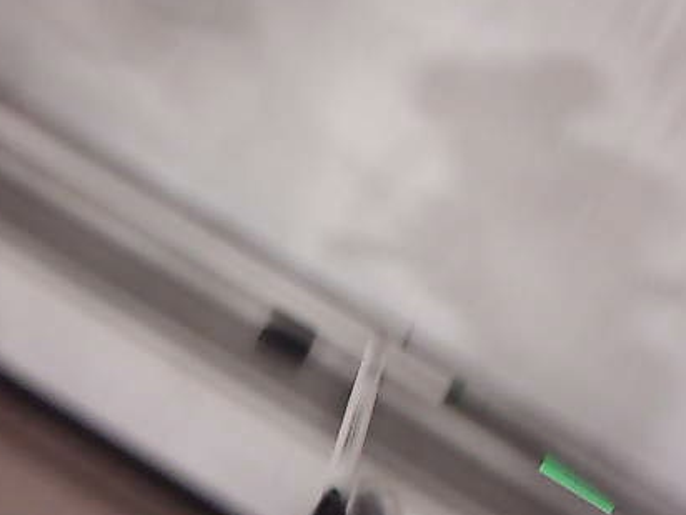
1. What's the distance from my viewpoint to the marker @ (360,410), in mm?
441 millimetres.
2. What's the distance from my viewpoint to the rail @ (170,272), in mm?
499 millimetres.
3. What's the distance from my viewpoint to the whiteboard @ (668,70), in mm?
304 millimetres.
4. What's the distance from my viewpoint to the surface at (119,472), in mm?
1430 millimetres.
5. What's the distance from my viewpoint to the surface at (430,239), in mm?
427 millimetres.
